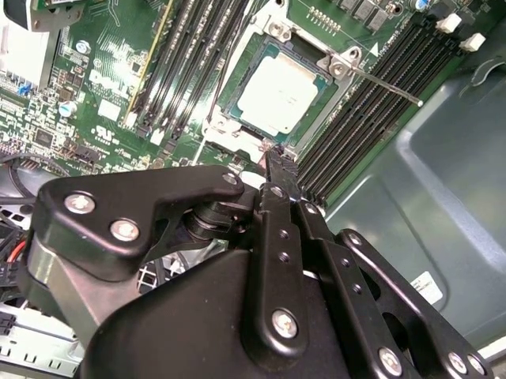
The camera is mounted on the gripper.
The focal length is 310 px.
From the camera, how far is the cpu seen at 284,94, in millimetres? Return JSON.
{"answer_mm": 202}

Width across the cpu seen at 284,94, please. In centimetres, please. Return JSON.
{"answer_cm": 4.3}

